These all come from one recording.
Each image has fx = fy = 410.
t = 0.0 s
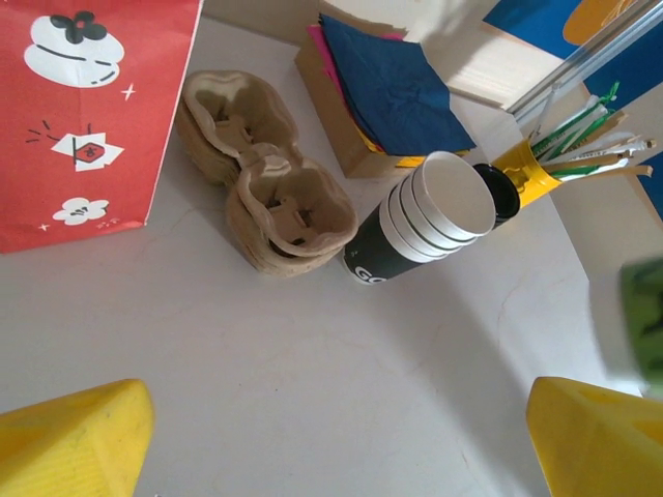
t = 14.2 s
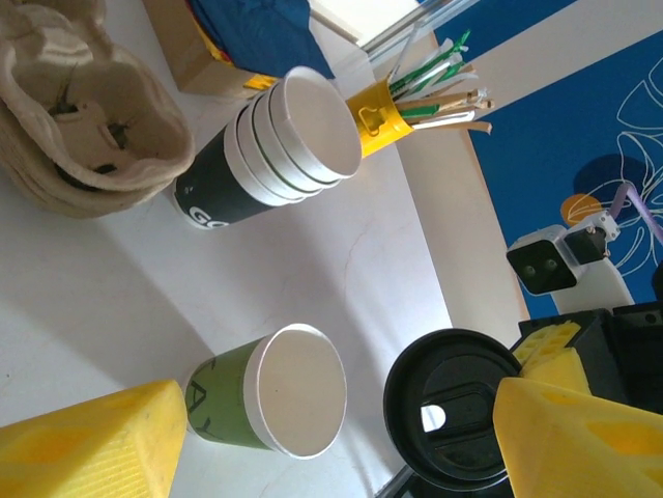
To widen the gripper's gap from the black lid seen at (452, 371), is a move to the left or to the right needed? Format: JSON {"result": "left"}
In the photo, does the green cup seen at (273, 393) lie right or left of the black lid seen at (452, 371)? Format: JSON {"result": "left"}
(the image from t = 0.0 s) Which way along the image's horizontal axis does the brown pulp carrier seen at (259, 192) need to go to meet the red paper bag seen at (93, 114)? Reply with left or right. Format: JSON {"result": "left"}
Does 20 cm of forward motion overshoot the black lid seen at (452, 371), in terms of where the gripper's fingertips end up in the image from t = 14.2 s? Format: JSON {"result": true}
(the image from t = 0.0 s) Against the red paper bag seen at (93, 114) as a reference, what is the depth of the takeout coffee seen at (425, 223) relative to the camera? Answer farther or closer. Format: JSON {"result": "farther"}
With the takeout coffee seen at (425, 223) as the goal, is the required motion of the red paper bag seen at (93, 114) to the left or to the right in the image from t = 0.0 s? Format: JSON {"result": "right"}
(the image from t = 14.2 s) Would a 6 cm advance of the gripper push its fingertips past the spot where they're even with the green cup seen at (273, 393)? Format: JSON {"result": false}
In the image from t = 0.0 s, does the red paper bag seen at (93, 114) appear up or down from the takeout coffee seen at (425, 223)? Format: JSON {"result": "up"}
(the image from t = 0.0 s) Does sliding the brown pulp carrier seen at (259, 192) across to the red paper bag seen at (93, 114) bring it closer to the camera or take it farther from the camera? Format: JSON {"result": "closer"}
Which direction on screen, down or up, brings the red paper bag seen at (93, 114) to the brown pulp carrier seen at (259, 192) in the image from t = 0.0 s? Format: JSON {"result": "down"}
